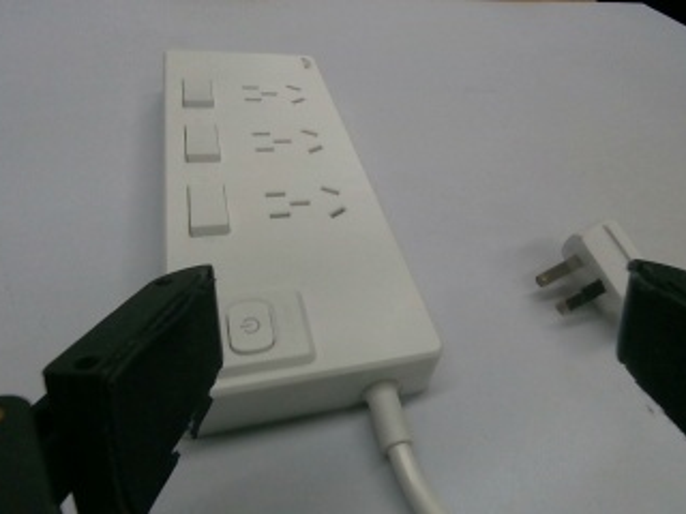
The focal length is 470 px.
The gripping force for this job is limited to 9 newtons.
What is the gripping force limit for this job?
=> The gripping force is limited to 9 newtons.
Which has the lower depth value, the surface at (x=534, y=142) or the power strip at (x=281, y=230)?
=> Between the surface at (x=534, y=142) and the power strip at (x=281, y=230), the one more in the foreground is the power strip at (x=281, y=230).
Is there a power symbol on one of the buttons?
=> Yes, there is
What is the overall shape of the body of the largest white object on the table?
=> A flat rectangular block
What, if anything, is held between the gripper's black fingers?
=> Nothing, the gripper is open
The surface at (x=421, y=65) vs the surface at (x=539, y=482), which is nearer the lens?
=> Weighing the surface at (x=421, y=65) against the surface at (x=539, y=482) for camera distance, the nearer is the surface at (x=539, y=482).
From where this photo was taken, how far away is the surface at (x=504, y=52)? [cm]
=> The depth at the surface at (x=504, y=52) is 40.7 cm.
